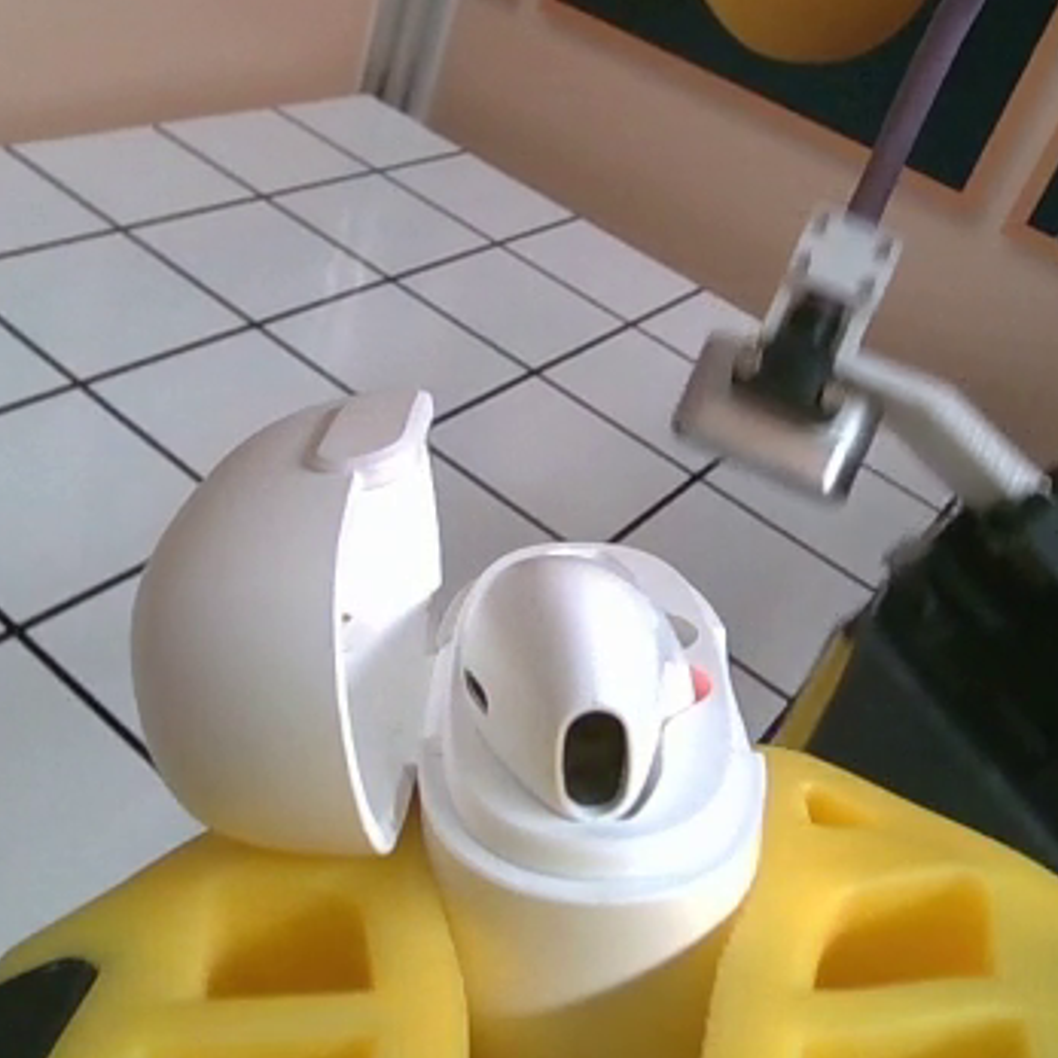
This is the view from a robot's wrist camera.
(1) Which is the shorter object by length in real life, the lid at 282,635 or the earbud?
Solution: The earbud
(2) the spot where the lid at 282,635 is: what camera-relative move (left/right, up/down, forward/back) gets the earbud at 574,666 there?
Solution: Left 1.6 cm, up 0.2 cm, back 0.2 cm
